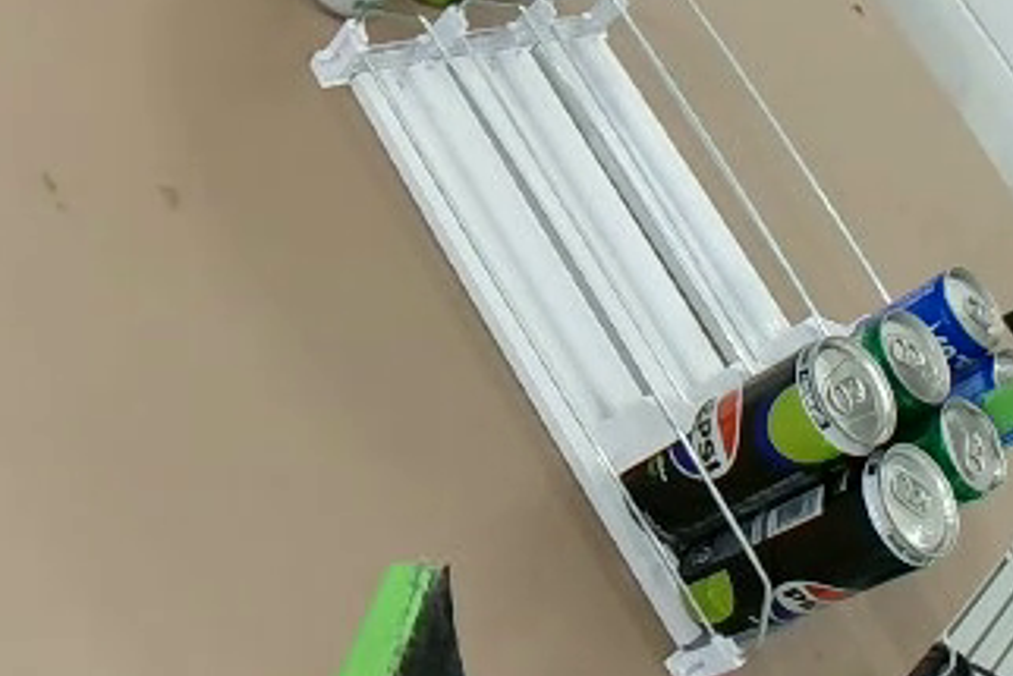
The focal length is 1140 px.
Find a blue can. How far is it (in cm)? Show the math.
Location: (951, 306)
Opposite edges: (925, 284), (991, 356)
Apparent size = sqrt((991 - 925)**2 + (356 - 284)**2) = 98 px
Actual size ~ 5.4 cm
Depth = focal length * actual size / apparent size = 1140 * 5.4 / 98 = 62.8 cm
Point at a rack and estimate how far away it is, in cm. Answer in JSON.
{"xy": [630, 306], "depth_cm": 63.6}
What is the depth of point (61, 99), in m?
0.483
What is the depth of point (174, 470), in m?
0.434
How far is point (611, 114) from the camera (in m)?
0.719
